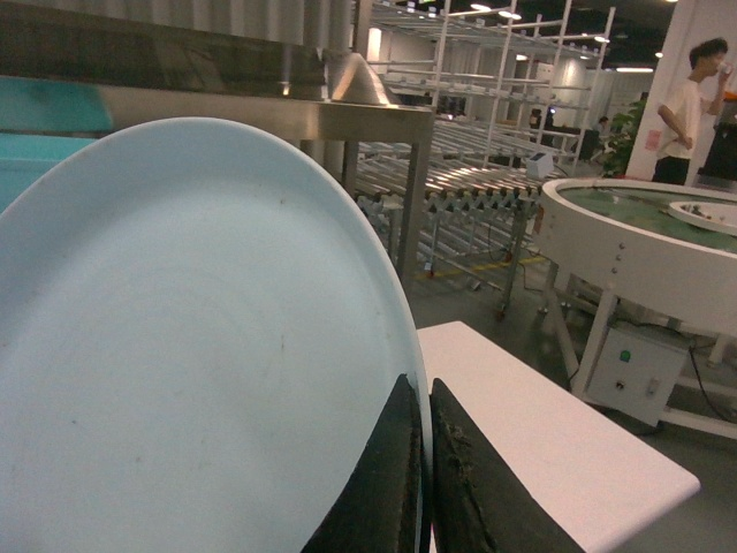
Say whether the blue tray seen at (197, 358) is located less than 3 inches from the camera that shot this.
no
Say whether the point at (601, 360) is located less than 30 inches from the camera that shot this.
no
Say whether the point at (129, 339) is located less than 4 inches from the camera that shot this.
no
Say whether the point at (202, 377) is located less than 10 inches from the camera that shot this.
yes
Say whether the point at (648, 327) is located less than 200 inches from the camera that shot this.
yes
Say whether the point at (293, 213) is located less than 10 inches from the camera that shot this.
yes
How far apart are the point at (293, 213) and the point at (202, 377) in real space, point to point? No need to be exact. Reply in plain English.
I'd say 2 inches.
